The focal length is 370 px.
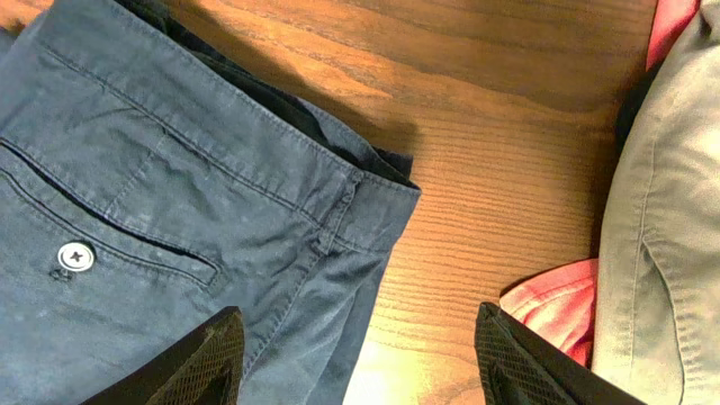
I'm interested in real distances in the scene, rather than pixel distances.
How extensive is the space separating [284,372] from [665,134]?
0.291 meters

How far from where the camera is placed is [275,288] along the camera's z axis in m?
0.242

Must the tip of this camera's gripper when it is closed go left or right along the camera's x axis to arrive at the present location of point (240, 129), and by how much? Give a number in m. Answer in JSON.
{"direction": "left", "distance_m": 0.072}

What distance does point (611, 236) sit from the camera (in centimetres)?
22.7

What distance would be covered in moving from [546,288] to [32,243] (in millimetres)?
331

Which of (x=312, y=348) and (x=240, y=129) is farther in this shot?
(x=312, y=348)

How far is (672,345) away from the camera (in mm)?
221

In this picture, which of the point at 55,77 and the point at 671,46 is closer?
the point at 55,77

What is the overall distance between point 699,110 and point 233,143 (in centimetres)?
29.0

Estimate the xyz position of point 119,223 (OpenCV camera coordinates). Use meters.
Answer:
(-0.147, 0.014, 0.226)

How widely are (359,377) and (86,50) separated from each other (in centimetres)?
26.9

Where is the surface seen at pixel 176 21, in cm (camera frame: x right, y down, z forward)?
(-11.0, -10.9, 22.0)

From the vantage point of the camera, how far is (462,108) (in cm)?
23.9

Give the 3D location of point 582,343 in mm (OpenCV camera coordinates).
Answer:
(152, 96, 243)

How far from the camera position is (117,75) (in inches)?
8.49

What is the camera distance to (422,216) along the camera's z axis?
245mm

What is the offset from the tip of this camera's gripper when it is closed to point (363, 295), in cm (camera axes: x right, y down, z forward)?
(0.5, 2.8, 15.0)

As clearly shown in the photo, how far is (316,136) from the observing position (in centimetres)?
23.3

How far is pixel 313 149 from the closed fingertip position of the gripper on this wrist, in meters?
0.152

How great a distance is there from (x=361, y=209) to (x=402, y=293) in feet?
0.216

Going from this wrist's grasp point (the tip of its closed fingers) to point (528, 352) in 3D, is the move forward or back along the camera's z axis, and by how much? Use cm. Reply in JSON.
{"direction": "back", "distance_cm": 2.5}

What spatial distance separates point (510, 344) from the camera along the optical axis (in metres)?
0.074

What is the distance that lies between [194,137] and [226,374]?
173 millimetres

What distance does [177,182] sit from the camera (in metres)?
0.228
